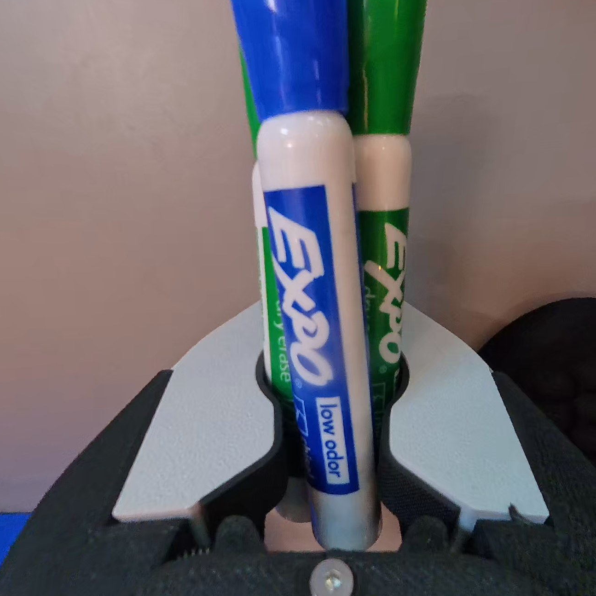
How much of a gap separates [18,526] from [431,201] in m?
0.269

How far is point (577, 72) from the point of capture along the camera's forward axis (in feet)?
0.384

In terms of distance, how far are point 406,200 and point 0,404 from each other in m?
0.220

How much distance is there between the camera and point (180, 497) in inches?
2.51

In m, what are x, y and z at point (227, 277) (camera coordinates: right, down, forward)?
(-0.028, -0.008, 0.158)

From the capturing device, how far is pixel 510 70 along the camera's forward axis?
0.120 m

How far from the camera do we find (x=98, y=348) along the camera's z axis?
17.8cm

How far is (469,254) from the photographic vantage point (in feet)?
0.459

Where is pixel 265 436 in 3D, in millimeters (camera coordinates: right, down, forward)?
(-6, 29, 75)

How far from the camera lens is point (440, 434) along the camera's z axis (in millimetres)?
72

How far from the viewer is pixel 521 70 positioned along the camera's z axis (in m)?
0.120

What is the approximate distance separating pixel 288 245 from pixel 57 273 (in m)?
0.142

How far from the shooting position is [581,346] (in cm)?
12.8

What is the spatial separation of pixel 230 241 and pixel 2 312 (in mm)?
111

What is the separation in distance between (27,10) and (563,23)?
170 mm

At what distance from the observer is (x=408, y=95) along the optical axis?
0.070 metres

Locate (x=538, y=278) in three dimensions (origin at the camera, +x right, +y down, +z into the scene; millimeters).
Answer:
(96, -7, 138)
